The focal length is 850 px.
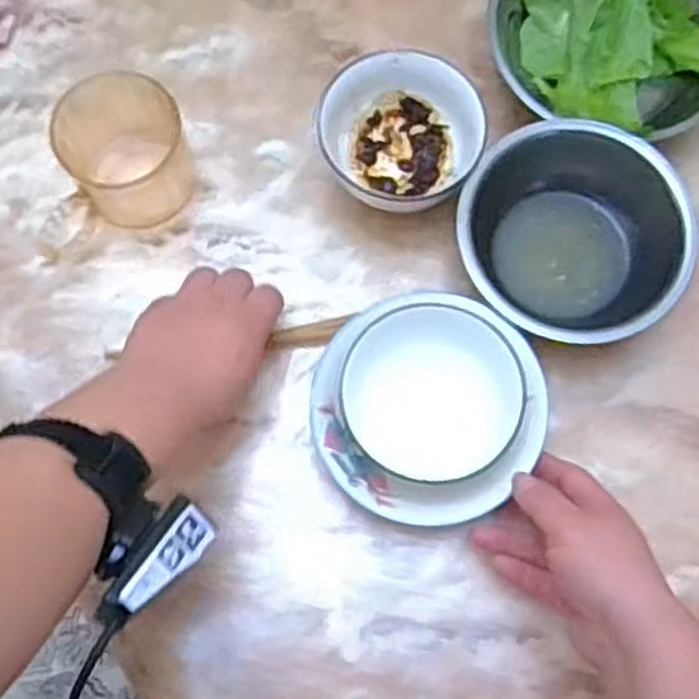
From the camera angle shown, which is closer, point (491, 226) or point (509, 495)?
point (509, 495)

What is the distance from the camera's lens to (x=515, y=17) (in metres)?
0.633

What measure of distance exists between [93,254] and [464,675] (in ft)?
1.240

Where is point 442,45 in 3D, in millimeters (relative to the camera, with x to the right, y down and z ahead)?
(70, -228, 649)

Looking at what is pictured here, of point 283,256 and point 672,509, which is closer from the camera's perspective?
point 672,509

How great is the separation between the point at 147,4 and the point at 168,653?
0.473 metres

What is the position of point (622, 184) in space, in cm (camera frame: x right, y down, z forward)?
(18.9, -11.4, 58.9)

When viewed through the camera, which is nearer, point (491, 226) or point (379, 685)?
point (379, 685)

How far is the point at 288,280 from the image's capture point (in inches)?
23.81

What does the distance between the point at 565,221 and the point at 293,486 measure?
265mm

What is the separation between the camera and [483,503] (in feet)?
1.661

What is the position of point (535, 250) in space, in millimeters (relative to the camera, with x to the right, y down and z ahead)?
(132, -69, 600)

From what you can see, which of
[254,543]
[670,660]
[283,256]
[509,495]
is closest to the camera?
[670,660]

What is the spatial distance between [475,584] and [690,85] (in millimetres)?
385

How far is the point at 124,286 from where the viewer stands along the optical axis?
0.601 m

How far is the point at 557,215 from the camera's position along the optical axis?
604 mm

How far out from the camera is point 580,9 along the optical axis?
629 mm

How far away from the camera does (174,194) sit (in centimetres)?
60.4

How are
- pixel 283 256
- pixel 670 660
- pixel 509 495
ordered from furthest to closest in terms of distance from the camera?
1. pixel 283 256
2. pixel 509 495
3. pixel 670 660

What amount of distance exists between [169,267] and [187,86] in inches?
5.50

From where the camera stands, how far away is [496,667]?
1.746ft

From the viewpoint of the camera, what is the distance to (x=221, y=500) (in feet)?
1.840

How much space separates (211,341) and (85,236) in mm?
166
